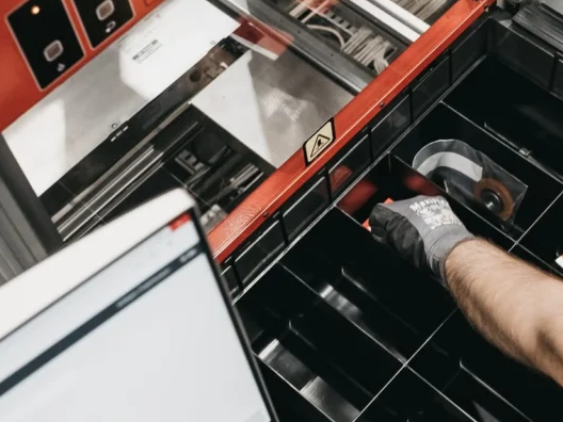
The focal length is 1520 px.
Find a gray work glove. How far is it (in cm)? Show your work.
Pixel: (420, 230)
Edge pixels: (371, 212), (473, 238)
Apparent size = √((473 − 371)² + (238 − 212)²) = 105 px
Physical size ≈ 12.6 cm
Distance from the camera = focal length × physical size / apparent size = 1520 × 12.6 / 105 = 182.4 cm
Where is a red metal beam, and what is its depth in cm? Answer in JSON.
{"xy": [348, 124], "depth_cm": 177.2}
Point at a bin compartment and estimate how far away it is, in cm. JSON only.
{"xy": [507, 398], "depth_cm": 184.7}
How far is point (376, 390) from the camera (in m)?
1.80
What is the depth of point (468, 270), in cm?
173.9
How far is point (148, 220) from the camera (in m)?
1.24
